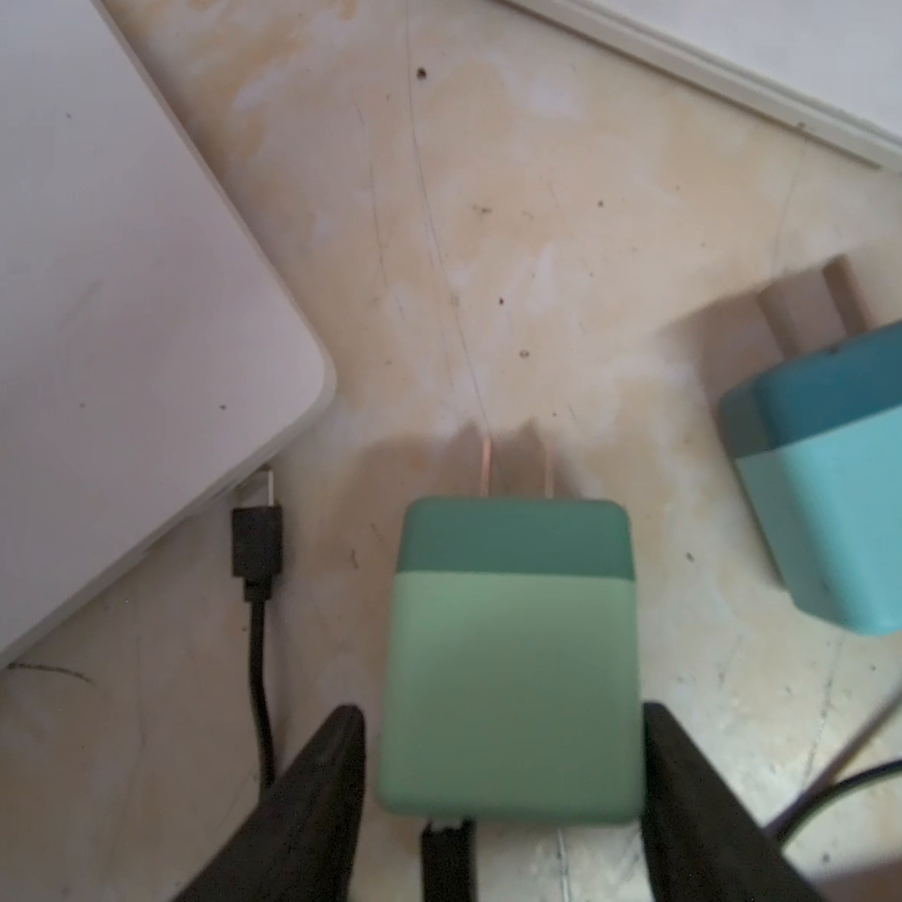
> Which way is the closed white laptop at pixel column 1, row 312 from the fingertips, left or right, and how far? Answer in mm. Number only. Count right as positive.
-106
> What planar move lines the claw up with the green charger at pixel column 513, row 663, no forward motion? Answer in mm. Number only. Use signs: + is right and down.
3, -24
> in gripper-cam coordinates, is the closed white laptop at pixel column 1, row 312 an up move or a down move?
up
> Report the distance the closed white laptop at pixel column 1, row 312 lies ahead of the fingertips along the gripper's heading. Answer in mm. Number only.
47
